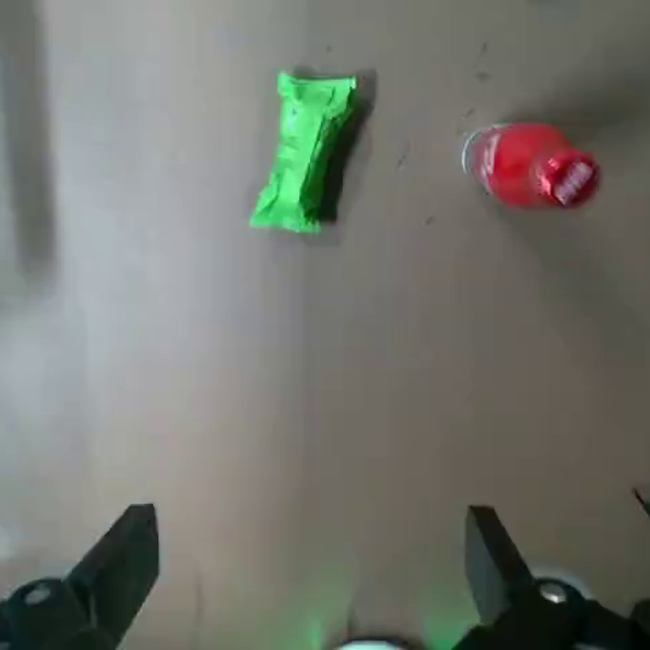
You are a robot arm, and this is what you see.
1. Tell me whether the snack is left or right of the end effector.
Left.
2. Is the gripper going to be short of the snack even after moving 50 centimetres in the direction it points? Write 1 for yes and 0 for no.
0
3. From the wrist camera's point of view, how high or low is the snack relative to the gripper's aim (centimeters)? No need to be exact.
Up 16 centimetres.
